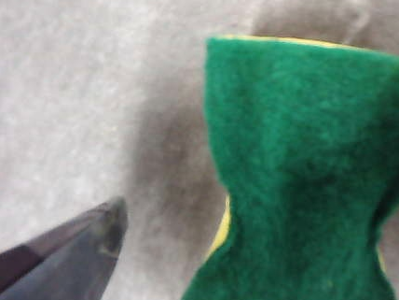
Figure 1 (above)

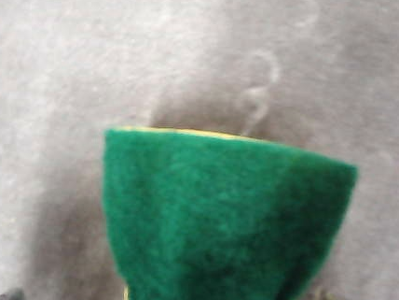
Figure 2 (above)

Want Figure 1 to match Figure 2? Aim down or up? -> up
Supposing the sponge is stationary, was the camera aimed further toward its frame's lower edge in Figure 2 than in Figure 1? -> no
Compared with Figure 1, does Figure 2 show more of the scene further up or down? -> up
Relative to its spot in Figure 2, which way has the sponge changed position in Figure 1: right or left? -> right
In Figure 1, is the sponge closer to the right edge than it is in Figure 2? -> yes
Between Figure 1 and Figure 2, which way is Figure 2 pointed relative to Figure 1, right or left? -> right
